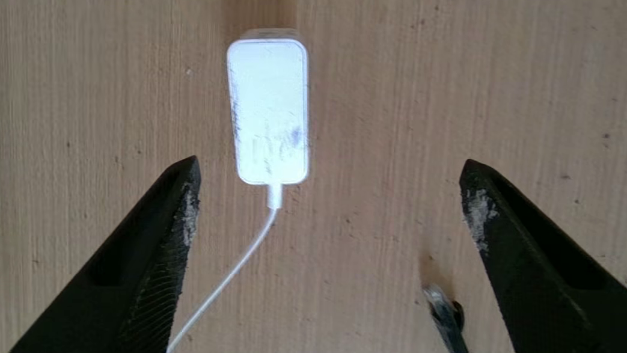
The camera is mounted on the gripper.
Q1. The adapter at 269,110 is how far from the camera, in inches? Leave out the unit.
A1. 6

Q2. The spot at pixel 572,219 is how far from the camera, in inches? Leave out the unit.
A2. 9

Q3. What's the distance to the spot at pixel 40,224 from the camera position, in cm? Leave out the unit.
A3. 21

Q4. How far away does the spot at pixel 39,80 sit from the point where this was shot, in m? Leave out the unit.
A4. 0.21

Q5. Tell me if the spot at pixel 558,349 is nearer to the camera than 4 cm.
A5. No.

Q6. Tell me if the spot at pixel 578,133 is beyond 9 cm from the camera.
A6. Yes.

